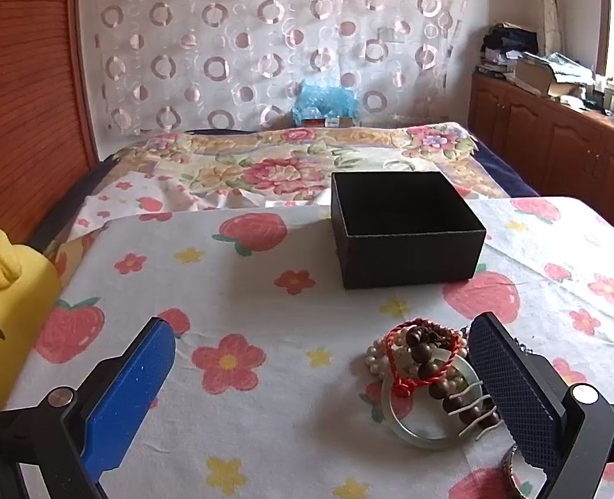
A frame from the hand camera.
the point at <208, 344> depth estimate: 28 cm
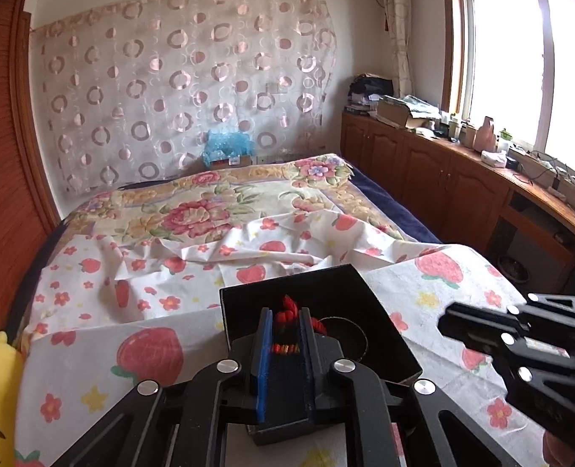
the black open box at pixel <328, 302> depth estimate: 25 cm
